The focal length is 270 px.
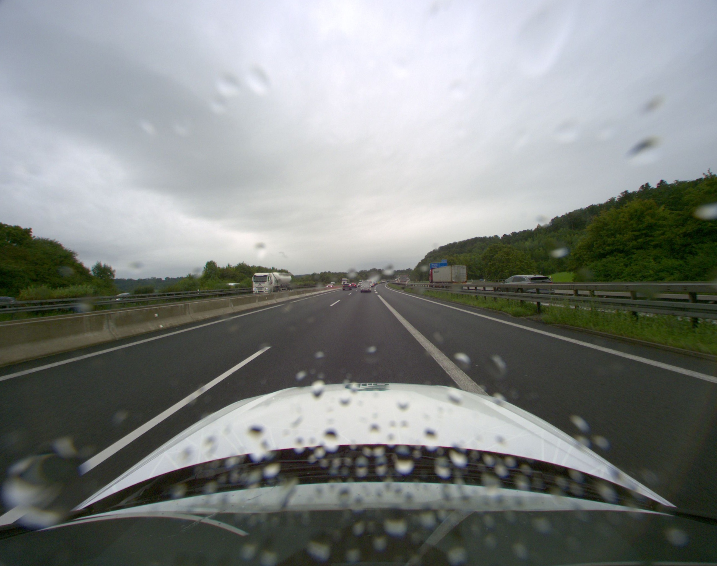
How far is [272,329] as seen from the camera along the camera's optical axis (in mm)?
9006

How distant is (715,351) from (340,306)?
49.2 feet

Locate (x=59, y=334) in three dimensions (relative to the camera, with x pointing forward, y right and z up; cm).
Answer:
(649, -736, -127)

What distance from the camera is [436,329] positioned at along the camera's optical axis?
850 centimetres

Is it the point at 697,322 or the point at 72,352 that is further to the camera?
the point at 72,352

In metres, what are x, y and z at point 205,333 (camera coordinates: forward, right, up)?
(8.62, -5.09, -1.66)

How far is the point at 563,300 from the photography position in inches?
362

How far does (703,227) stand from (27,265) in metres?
74.7

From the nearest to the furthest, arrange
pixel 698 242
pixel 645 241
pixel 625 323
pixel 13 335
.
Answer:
pixel 13 335, pixel 625 323, pixel 698 242, pixel 645 241

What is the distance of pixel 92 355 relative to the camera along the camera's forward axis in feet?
20.0

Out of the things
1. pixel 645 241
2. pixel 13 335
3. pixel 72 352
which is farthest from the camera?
pixel 645 241

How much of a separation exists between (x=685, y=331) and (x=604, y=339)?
1438 millimetres

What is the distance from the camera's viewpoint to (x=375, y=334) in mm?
7928

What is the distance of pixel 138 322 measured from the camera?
8.77m

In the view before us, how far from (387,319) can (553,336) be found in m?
5.75

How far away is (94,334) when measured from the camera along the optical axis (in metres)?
7.28

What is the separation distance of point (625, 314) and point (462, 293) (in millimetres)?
12647

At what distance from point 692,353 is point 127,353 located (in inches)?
469

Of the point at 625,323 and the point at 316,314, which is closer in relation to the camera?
the point at 625,323

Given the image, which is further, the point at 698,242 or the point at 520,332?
the point at 698,242

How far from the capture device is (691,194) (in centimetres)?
2212

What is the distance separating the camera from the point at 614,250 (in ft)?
98.4

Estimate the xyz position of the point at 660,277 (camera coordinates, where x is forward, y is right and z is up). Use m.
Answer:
(21.76, 24.08, 0.34)
